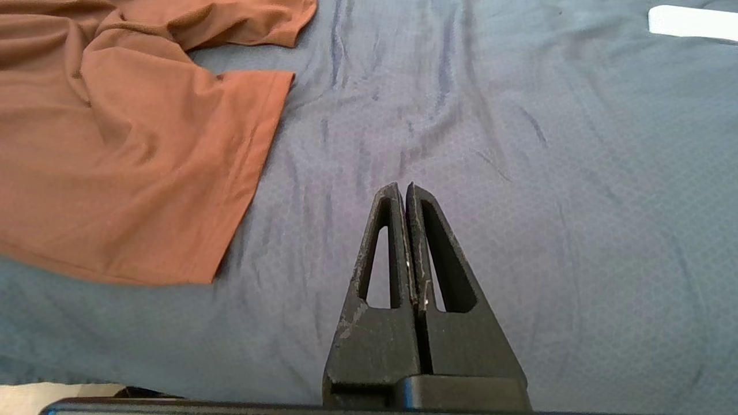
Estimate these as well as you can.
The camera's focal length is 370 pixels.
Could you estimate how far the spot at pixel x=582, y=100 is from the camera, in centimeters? 32.5 cm
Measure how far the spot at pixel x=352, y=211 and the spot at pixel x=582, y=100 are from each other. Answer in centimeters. 22.8 cm
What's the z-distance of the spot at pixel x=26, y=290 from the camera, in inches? 11.5 in
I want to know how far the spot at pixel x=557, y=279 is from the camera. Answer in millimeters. 240 mm
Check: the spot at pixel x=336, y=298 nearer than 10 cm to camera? no
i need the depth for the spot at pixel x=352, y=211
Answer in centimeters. 28.3 cm
